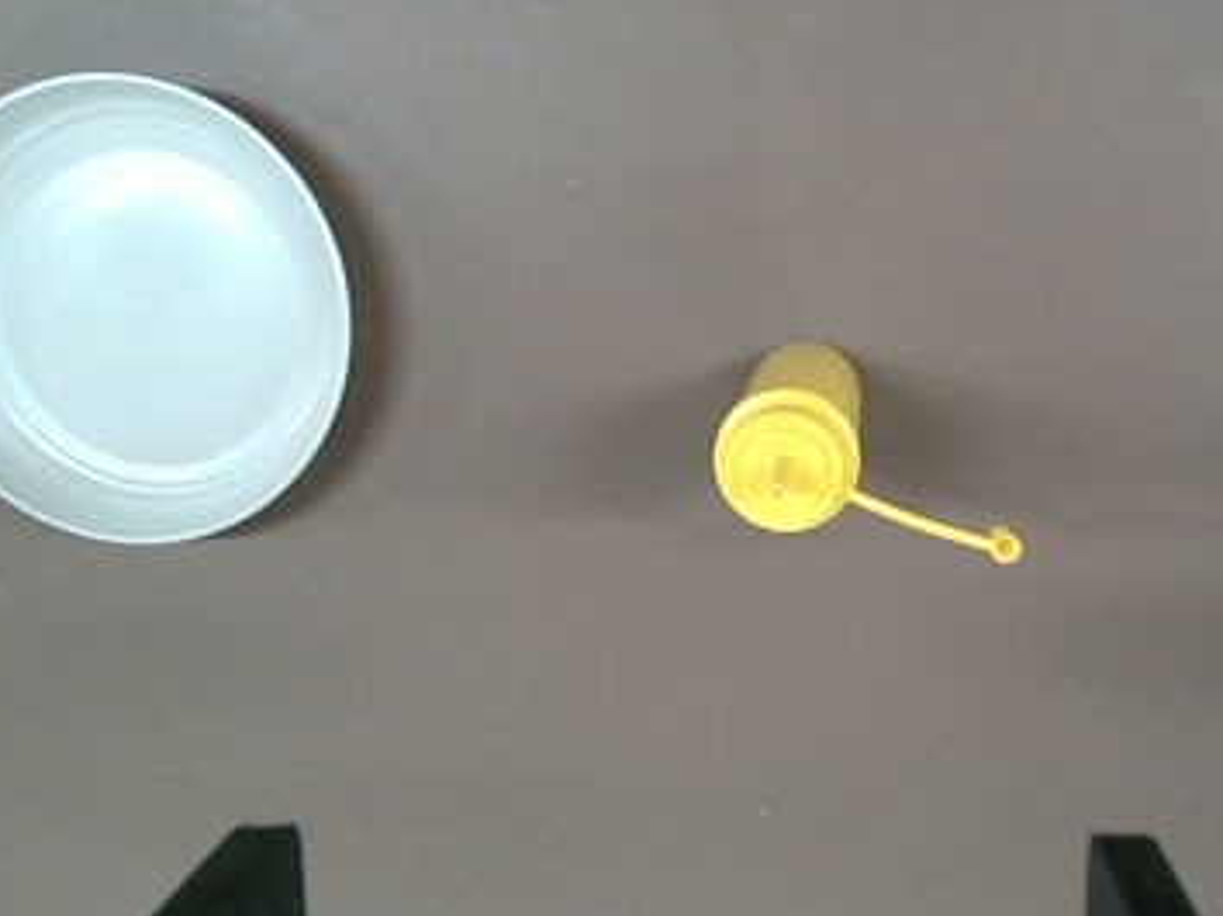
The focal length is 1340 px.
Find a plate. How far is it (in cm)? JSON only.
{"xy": [115, 271], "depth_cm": 57.4}
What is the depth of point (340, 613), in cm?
60.2
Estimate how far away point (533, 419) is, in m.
0.583
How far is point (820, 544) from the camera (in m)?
0.584
